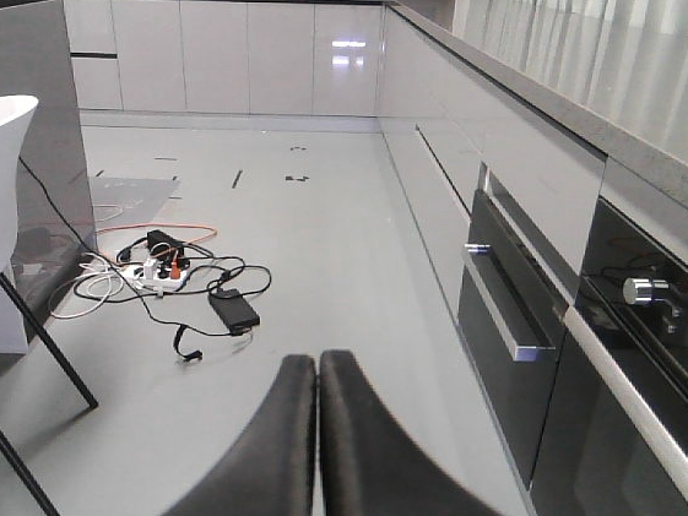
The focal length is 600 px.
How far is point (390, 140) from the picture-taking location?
3.264 metres

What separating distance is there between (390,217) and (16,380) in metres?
1.580

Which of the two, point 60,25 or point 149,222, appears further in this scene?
point 149,222

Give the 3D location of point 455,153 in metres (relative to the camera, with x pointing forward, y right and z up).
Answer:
(1.700, 0.310, 0.291)

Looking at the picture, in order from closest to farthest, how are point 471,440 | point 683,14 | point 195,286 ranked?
point 471,440 → point 683,14 → point 195,286

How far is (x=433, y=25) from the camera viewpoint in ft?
6.419

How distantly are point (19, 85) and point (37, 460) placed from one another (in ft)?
3.114

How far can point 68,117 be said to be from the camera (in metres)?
1.861

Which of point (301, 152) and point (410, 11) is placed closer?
point (410, 11)

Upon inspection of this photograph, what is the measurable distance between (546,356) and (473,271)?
0.372 m

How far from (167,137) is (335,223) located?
158.9 cm

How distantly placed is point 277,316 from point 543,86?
3.687ft

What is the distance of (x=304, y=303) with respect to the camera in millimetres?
1951

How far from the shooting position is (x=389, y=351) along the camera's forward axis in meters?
1.737

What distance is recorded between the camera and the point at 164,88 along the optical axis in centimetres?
372.1

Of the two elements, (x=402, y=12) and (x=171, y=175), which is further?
(x=171, y=175)

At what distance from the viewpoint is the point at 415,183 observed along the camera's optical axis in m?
2.475

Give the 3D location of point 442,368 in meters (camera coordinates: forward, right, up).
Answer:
(1.681, 0.266, -0.301)

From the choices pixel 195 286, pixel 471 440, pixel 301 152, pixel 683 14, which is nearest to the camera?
pixel 471 440

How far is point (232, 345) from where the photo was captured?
1.732 m

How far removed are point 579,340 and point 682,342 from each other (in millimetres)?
217

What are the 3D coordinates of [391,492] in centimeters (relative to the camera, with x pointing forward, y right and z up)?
(7.2, 0.5, -2.7)

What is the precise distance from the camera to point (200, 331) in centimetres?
178.4
